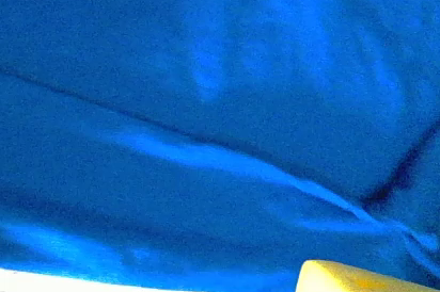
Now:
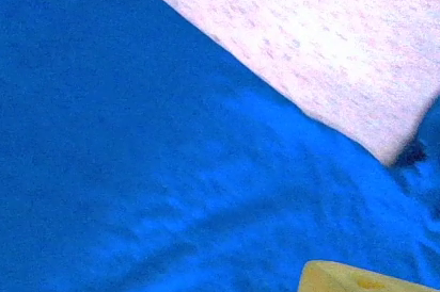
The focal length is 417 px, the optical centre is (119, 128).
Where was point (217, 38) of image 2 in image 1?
out of view
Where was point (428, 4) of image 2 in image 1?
out of view
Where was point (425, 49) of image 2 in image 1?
out of view
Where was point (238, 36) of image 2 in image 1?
out of view
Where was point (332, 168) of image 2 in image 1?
out of view
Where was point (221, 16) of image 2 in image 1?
out of view
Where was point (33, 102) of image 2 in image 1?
out of view
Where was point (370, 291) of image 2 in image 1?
on the gripper
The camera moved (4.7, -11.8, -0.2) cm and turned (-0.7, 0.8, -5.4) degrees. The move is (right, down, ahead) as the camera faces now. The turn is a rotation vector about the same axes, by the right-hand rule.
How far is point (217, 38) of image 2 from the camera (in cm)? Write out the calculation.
Match in image 1: out of view, so can't triangulate
Depth ≈ 24.9 cm
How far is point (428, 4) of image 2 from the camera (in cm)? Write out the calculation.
Match in image 1: out of view, so can't triangulate
Depth ≈ 33.3 cm
